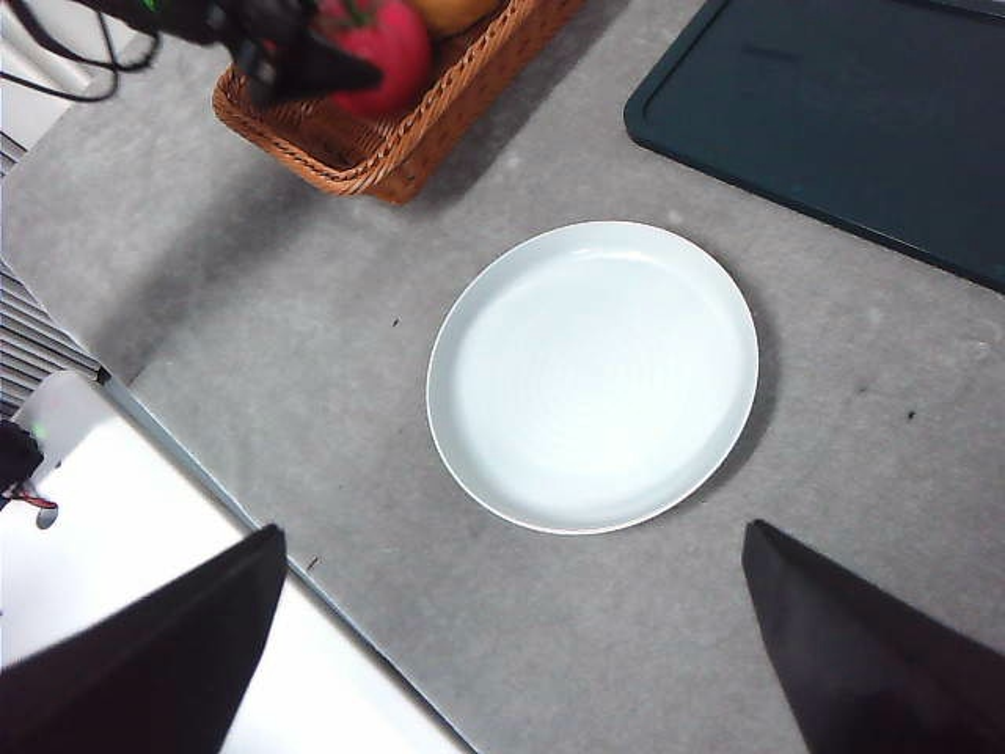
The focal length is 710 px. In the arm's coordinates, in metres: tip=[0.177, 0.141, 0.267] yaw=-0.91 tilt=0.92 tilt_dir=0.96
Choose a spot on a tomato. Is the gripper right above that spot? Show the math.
Tomato: at (385, 55)
Where the gripper would land: (705, 676)
Gap right in the image ≈ -0.147 m
Gap up in the image ≈ 0.368 m
Image right, in the arm's axes = (cos(yaw), sin(yaw)) = (cos(-0.91), sin(-0.91)) = (0.614, -0.790)
Image up, in the arm's axes = (-sin(yaw), cos(yaw)) = (0.790, 0.614)
Move = gap right × image right + gap up × image up = -0.147 × (0.614, -0.790) + 0.368 × (0.790, 0.614) = (0.200, 0.342) m
Goal = tip + move = (0.177, 0.141) + (0.200, 0.342) = (0.377, 0.483) m
Length of the move = √(0.200² + 0.342²) = 0.396 m
Lined up (within 0.02 m)? 0.396 ≥ 0.02, so no
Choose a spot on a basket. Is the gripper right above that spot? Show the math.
Basket: at (394, 157)
Where the gripper would land: (705, 676)
Gap right in the image ≈ -0.141 m
Gap up in the image ≈ 0.289 m
Image right, in the arm's axes = (cos(yaw), sin(yaw)) = (cos(-0.91), sin(-0.91)) = (0.614, -0.790)
Image up, in the arm's axes = (-sin(yaw), cos(yaw)) = (0.790, 0.614)
Move = gap right × image right + gap up × image up = -0.141 × (0.614, -0.790) + 0.289 × (0.790, 0.614) = (0.142, 0.289) m
Goal = tip + move = (0.177, 0.141) + (0.142, 0.289) = (0.319, 0.430) m
Length of the move = √(0.142² + 0.289²) = 0.322 m
Lined up (within 0.02 m)? 0.322 ≥ 0.02, so no
